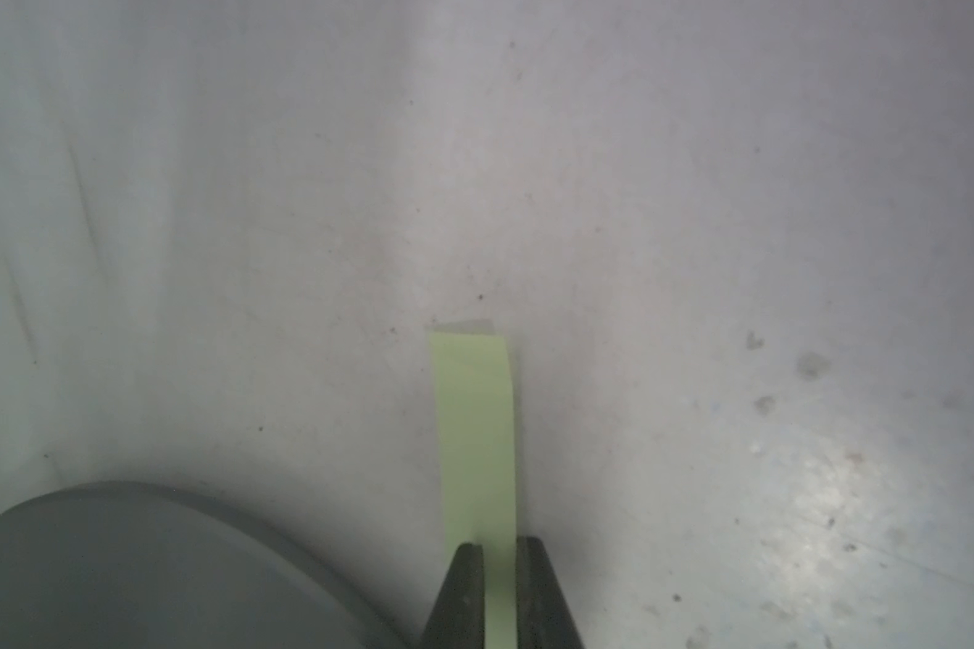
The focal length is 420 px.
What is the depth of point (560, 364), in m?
0.089
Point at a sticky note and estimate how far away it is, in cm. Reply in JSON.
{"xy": [470, 358], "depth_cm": 9.3}
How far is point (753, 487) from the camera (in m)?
0.084
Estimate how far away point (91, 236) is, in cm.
11.2
